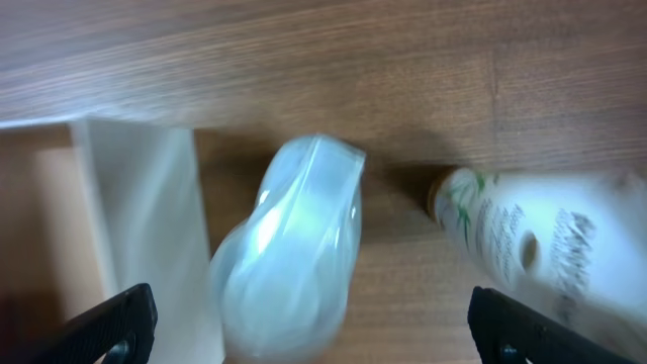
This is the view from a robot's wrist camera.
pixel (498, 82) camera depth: 0.22 m
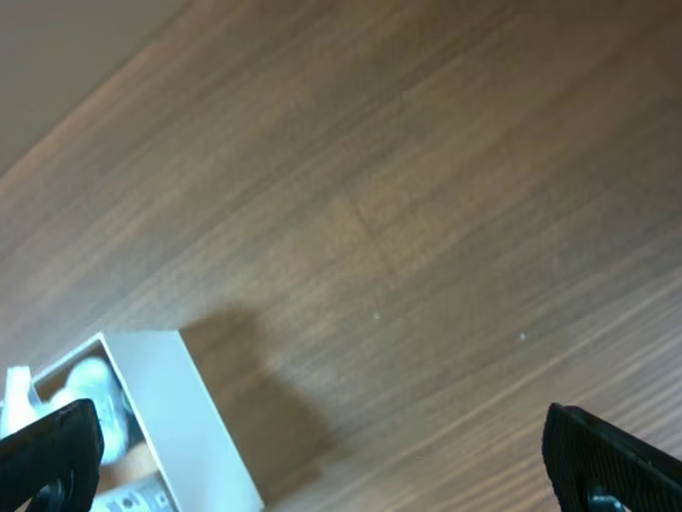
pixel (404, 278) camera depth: 0.41 m
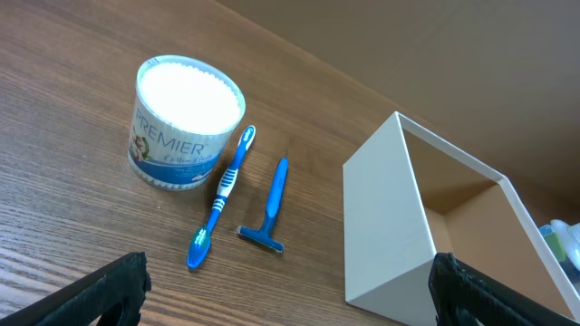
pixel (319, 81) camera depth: 0.52 m
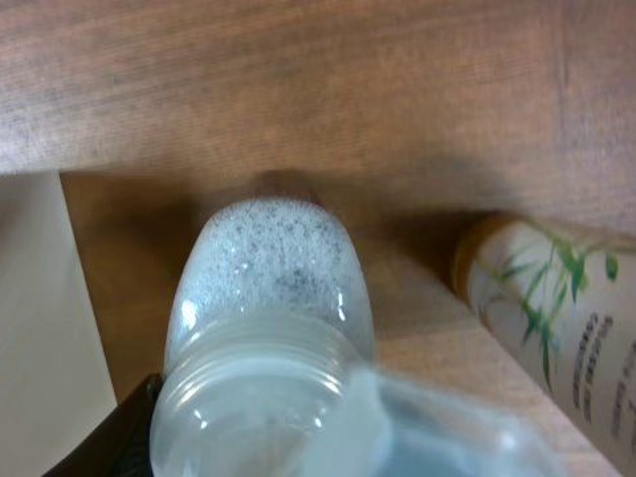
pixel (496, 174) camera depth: 0.19 m
